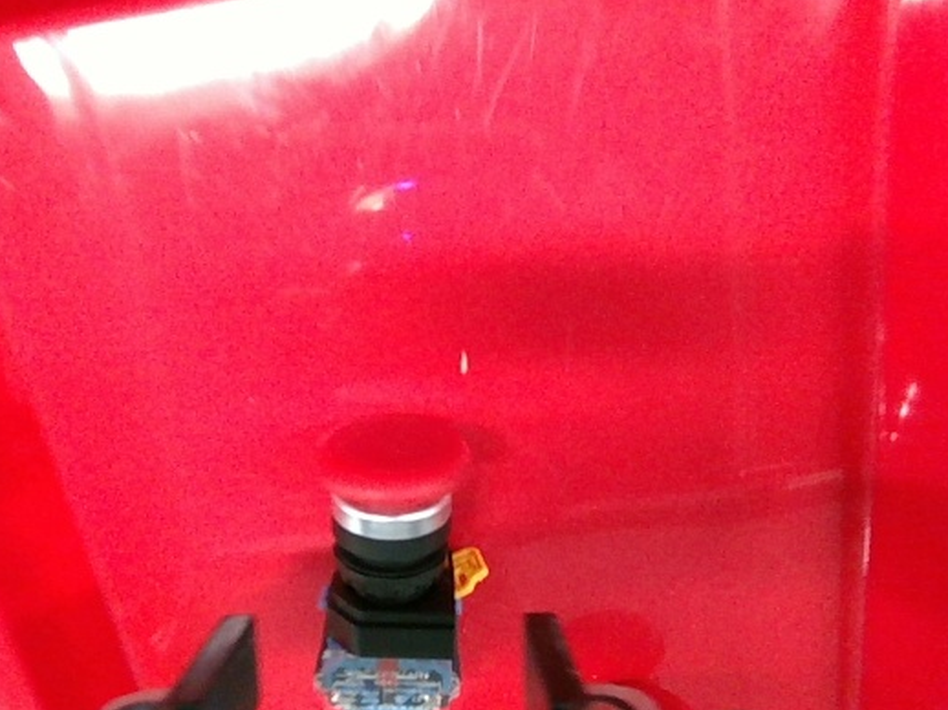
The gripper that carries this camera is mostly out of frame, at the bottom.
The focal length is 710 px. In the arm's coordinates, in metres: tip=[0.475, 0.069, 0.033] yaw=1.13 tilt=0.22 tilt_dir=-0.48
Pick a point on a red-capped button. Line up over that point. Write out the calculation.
Red-capped button: pixel (388, 557)
Where the gripper would land: (393, 654)
Error right in the picture ≈ -0.001 m
Error up in the picture ≈ 0.027 m
Picture right, in the arm's axes = (cos(yaw), sin(yaw)) = (cos(1.13), sin(1.13)) = (0.427, 0.904)
Picture up, in the arm's axes = (-sin(yaw), cos(yaw)) = (-0.904, 0.427)
Move = error right × picture right + error up × picture up = -0.001 × (0.427, 0.904) + 0.027 × (-0.904, 0.427) = (-0.025, 0.011) m
Target = tip + move = (0.475, 0.069) + (-0.025, 0.011) = (0.450, 0.080) m
Length of the move = √((-0.025)² + 0.011²) = 0.027 m
Lined up already (within 0.02 m)? 0.027 ≥ 0.02, so no
